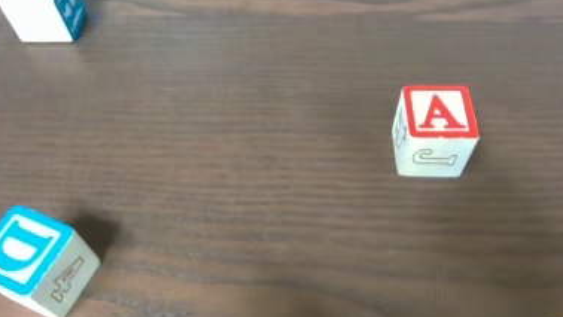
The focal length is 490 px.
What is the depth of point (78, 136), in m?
0.24
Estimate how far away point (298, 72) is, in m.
0.26
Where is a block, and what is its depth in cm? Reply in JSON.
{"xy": [33, 261], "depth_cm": 17.3}
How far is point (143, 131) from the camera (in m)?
0.24
